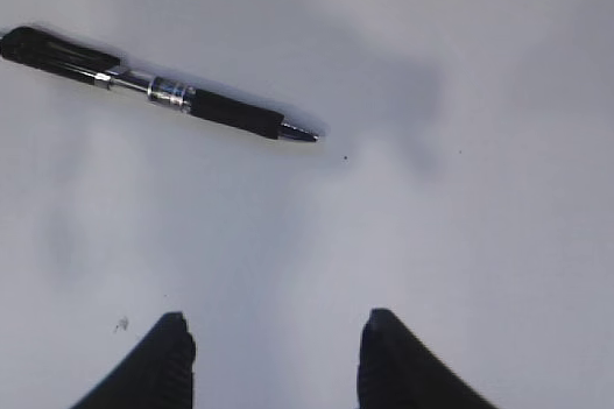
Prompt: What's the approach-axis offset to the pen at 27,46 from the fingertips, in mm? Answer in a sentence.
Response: Looking down the gripper's axis, the fingertips are behind the pen at 27,46 by 152 mm.

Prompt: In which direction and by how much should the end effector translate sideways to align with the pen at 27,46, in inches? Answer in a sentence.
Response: Lining my fingers up with the pen at 27,46 takes a sideways move of 3.9 in left.

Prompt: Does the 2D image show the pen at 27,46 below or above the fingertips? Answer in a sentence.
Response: In the 2D image, the pen at 27,46 is above the fingertips.

